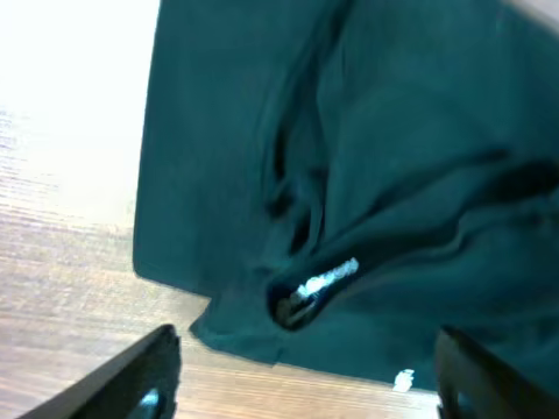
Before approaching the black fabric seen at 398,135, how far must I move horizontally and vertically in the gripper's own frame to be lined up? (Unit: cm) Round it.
Right 4 cm and up 2 cm
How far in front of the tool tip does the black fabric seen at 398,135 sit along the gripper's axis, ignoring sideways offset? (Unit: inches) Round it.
5 in
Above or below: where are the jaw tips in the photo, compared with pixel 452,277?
Below
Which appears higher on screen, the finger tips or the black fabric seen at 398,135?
The black fabric seen at 398,135
